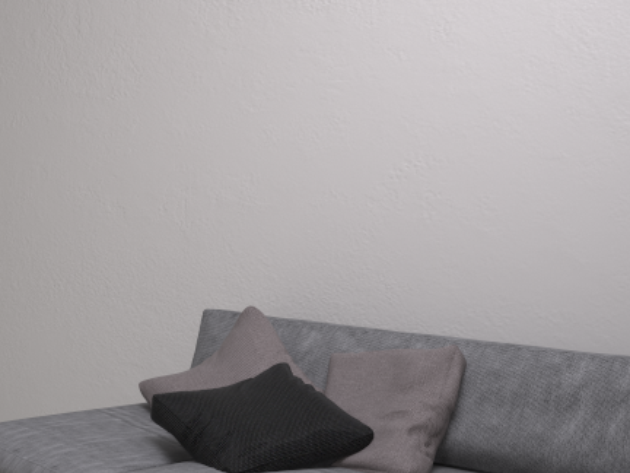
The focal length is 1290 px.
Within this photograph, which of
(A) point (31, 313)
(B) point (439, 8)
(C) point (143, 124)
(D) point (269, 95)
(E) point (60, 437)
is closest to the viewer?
(E) point (60, 437)

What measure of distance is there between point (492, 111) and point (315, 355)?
2.70 feet

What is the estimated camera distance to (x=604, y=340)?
3.40 m

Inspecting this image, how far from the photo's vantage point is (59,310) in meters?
4.56

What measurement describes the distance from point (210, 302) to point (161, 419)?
1.04m

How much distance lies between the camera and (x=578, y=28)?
11.3 feet

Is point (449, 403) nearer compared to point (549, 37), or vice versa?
point (449, 403)

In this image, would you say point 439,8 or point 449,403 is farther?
point 439,8

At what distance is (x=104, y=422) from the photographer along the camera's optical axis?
3323 mm

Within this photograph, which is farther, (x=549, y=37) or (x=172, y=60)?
(x=172, y=60)

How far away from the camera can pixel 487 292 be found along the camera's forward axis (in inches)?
141

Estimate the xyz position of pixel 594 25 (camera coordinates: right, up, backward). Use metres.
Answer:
(0.72, 0.55, -3.42)

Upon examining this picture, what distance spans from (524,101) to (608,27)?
29 cm

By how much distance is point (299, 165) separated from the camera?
3953 mm

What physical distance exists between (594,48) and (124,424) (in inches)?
61.5

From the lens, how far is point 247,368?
11.2 feet

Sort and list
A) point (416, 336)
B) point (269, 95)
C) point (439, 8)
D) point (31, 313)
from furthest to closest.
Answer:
point (31, 313), point (269, 95), point (439, 8), point (416, 336)

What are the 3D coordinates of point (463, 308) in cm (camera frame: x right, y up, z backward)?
(41, -20, -364)

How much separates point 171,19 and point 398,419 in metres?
1.75

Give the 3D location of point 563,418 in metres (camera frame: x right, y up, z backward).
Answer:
(0.57, -0.42, -3.05)

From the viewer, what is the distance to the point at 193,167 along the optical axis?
420 centimetres

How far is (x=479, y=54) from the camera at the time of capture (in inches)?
142

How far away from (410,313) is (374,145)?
1.64 ft
